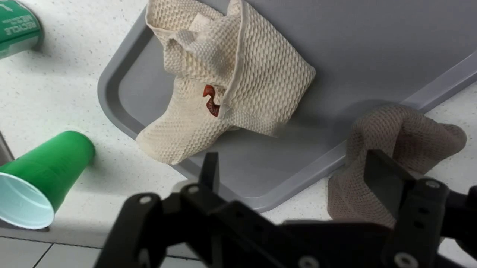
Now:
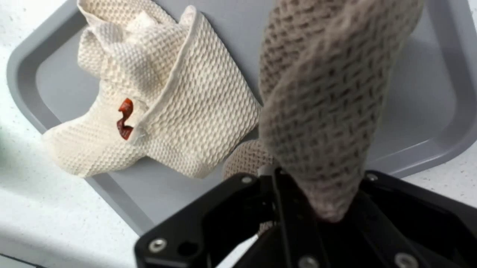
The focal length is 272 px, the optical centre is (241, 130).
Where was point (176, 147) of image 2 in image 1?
[253, 114]
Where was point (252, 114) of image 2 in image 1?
[306, 73]
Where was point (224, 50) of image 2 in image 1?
[270, 25]
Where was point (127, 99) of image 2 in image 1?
[208, 86]
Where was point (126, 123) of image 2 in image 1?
[214, 102]
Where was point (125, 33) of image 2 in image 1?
[194, 34]
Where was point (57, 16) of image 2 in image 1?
[129, 38]
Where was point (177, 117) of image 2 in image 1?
[248, 89]
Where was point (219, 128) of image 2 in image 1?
[282, 91]
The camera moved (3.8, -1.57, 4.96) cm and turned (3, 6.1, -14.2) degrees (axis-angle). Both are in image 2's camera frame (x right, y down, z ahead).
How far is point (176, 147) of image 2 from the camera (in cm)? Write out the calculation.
Same point in image 1: (253, 114)
Lens distortion: small
Corrected for the turn = (253, 114) rotated by (-3, -6.1, 14.2) degrees = (226, 128)
Shift in x = 226 - 176 = 50 px
Pixels from centre = 226 - 241 = -15 px
Depth = (focal length * move right - pixels from centre * move ahead) / shift = (272 * 3.8 - (-15) * 4.96) / 50 = (1033.6 - (-74.4)) / 50 = 1108 / 50 = 22.2 cm
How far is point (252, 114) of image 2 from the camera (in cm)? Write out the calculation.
Same point in image 1: (306, 73)
Lens distortion: small
Corrected for the turn = (306, 73) rotated by (-3, -6.1, 14.2) degrees = (286, 102)
Shift in x = 286 - 252 = 34 px
Pixels from centre = 286 - 241 = 45 px
Depth = (focal length * move right - pixels from centre * move ahead) / shift = (272 * 3.8 - 45 * 4.96) / 34 = (1033.6 - 223.2) / 34 = 810.4 / 34 = 23.8 cm
